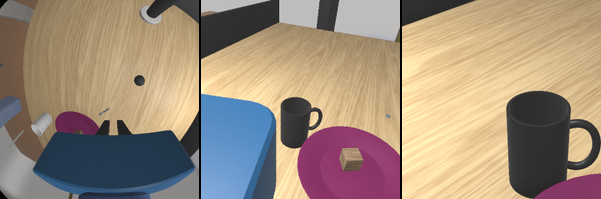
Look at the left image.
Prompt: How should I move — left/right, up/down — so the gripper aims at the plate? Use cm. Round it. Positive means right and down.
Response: -18, 19

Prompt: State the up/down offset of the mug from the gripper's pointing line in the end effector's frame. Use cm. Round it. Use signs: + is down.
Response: 15

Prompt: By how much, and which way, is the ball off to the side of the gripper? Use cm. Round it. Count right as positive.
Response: 9

